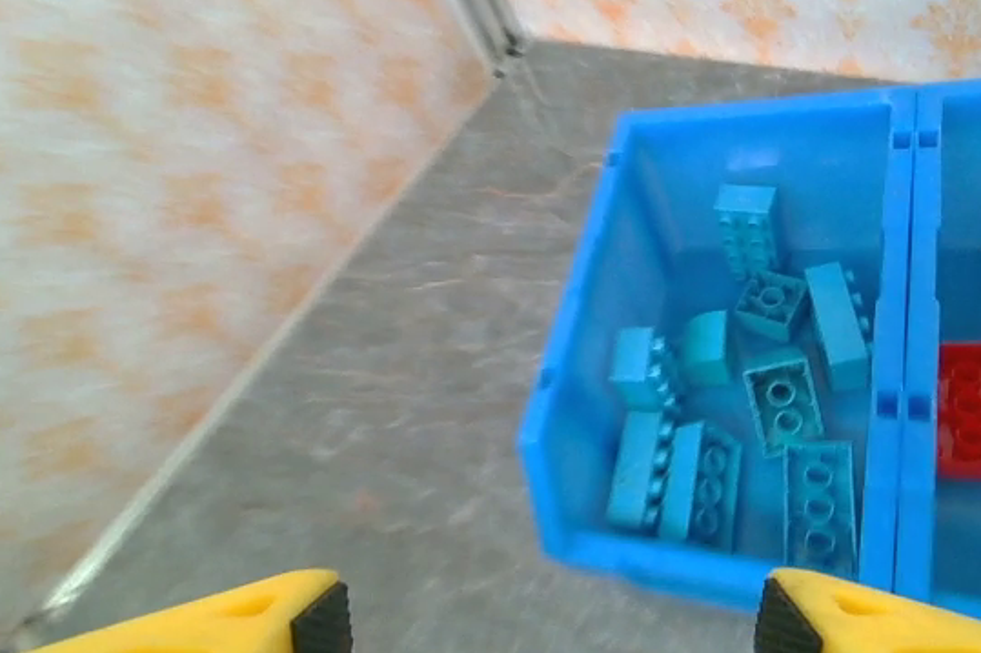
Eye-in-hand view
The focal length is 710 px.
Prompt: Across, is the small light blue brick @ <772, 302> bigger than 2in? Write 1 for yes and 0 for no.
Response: 0

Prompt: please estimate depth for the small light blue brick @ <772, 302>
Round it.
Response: 41cm or so.

